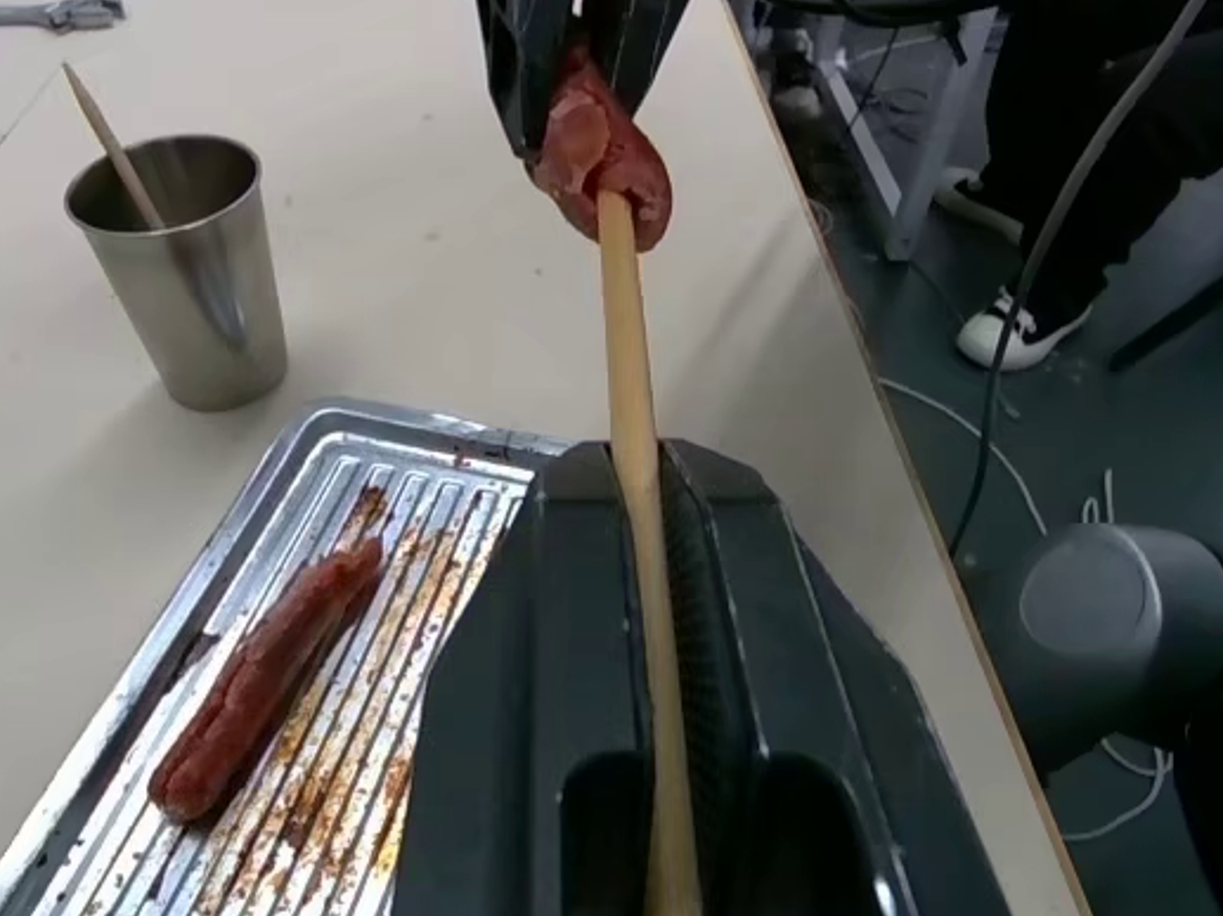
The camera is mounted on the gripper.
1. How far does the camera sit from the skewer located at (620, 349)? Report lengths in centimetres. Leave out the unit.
11
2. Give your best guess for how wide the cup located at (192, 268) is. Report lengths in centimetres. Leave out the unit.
5
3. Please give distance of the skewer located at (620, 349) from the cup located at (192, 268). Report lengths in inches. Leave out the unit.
9
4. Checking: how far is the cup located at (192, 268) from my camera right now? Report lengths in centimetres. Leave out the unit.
31
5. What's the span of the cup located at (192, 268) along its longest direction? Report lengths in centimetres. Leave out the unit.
10
